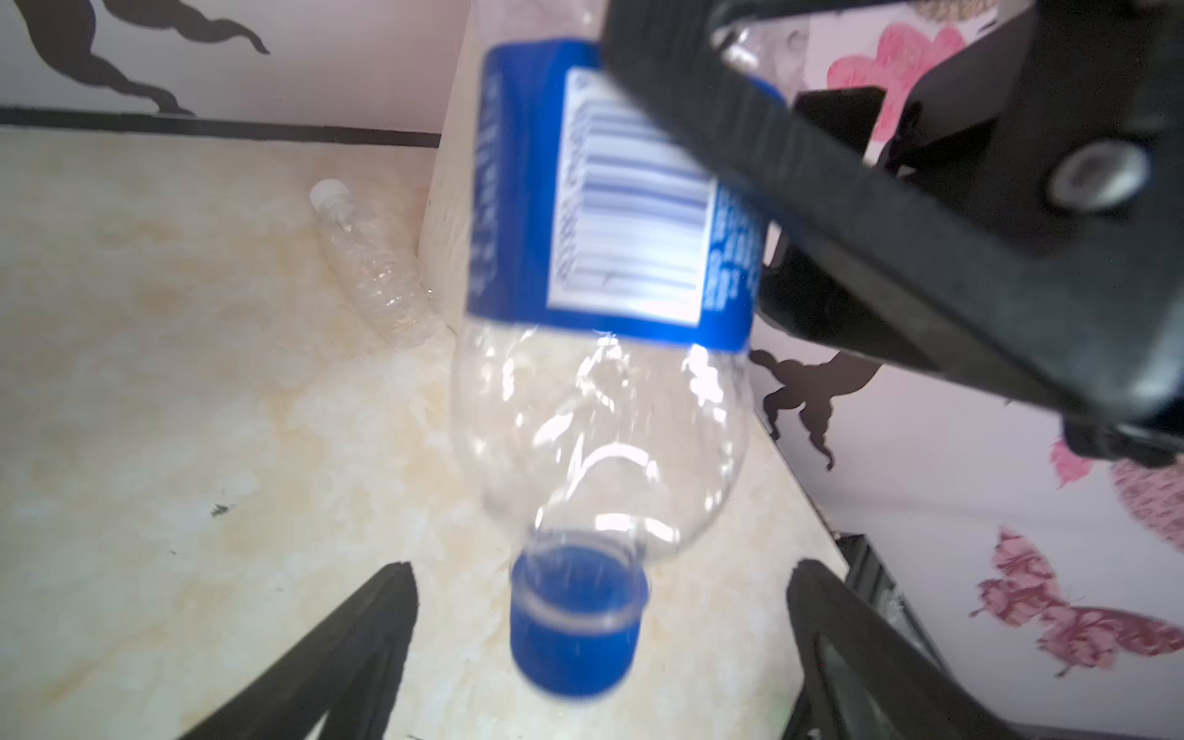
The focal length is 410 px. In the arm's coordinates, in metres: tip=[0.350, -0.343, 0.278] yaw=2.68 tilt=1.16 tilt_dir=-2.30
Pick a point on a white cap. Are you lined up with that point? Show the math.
White cap: pixel (330, 189)
Going straight down, the gripper lands at: (595, 591)
Gap right in the picture ≈ -0.146 m
Gap up in the picture ≈ 0.335 m
Picture right, in the arm's axes = (cos(yaw), sin(yaw)) = (cos(2.68), sin(2.68)) = (-0.895, 0.445)
Picture up, in the arm's axes = (-sin(yaw), cos(yaw)) = (-0.445, -0.895)
Move = gap right × picture right + gap up × picture up = -0.146 × (-0.895, 0.445) + 0.335 × (-0.445, -0.895) = (-0.018, -0.365) m
Goal = tip + move = (0.350, -0.343) + (-0.018, -0.365) = (0.332, -0.708) m
Distance to move = √((-0.018)² + (-0.365)²) = 0.365 m
Lined up (within 0.02 m)? 0.365 ≥ 0.02, so no
